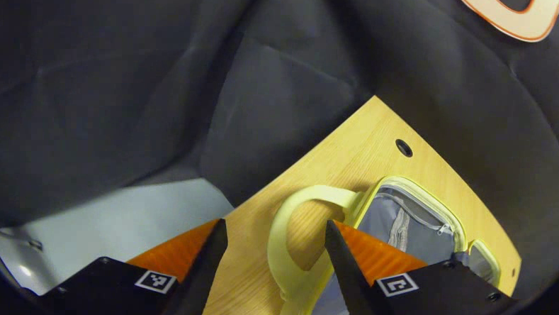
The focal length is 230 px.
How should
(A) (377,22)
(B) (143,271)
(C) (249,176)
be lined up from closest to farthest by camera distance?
(B) (143,271), (A) (377,22), (C) (249,176)

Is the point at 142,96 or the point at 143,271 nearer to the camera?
the point at 143,271

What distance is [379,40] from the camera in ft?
1.555

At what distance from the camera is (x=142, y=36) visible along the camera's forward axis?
1.169 ft

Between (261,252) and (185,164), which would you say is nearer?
(261,252)

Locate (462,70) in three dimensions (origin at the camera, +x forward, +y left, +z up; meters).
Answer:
(0.385, -0.460, 0.222)

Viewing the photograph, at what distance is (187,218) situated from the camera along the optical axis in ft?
2.735

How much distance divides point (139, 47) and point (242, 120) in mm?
416

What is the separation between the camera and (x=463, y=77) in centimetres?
39.5

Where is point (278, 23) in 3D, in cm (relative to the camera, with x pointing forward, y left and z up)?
(52.8, 0.4, 42.2)

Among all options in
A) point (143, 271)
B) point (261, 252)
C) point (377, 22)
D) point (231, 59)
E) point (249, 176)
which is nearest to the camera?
point (143, 271)

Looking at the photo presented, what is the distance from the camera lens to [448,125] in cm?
49.7

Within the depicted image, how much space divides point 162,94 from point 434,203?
672mm

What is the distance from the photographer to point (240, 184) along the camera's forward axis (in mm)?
879

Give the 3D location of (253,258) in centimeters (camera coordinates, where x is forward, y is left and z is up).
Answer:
(20.7, 2.6, -11.6)

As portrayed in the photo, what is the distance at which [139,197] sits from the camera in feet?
2.608

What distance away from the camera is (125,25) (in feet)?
0.991

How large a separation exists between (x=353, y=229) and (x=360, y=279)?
0.053 m

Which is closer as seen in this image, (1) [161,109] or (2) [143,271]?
(2) [143,271]

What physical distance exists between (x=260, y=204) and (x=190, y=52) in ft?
1.574

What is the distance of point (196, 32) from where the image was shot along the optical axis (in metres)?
0.448

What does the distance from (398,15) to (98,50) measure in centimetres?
69.8

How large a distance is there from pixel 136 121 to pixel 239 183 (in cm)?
47.2
